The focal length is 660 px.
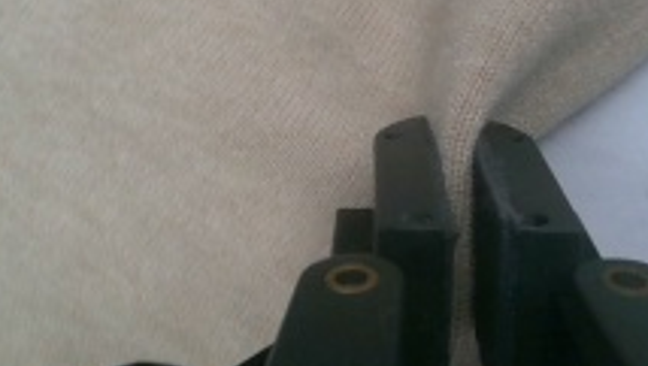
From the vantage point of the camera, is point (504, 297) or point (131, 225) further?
point (131, 225)

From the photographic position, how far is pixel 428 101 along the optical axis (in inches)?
4.18

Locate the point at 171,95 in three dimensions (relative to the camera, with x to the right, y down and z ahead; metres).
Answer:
(-0.030, -0.018, 0.135)

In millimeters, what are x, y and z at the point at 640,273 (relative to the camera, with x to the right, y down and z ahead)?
(35, 10, 70)

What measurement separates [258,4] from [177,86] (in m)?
0.025

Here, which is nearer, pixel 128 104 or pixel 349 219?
pixel 349 219

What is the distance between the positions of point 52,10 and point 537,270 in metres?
0.122

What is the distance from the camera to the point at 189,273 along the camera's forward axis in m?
0.125

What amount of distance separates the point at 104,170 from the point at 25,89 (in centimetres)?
2.8

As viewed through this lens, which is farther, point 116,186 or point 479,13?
point 116,186

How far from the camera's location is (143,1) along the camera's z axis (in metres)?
0.134

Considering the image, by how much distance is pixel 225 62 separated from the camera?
4.79 inches

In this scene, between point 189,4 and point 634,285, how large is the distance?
9.5 cm

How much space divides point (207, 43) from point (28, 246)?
5.2cm

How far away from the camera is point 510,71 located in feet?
0.303

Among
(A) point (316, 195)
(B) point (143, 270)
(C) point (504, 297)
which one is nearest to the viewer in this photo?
(C) point (504, 297)

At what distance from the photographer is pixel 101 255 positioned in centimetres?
13.0

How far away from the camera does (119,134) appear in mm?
136

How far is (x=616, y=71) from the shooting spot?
0.099m

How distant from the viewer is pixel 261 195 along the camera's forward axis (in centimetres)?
11.0

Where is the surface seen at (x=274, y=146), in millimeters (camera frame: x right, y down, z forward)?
(-8, -6, 112)

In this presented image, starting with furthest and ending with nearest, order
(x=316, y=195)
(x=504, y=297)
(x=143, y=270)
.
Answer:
1. (x=143, y=270)
2. (x=316, y=195)
3. (x=504, y=297)
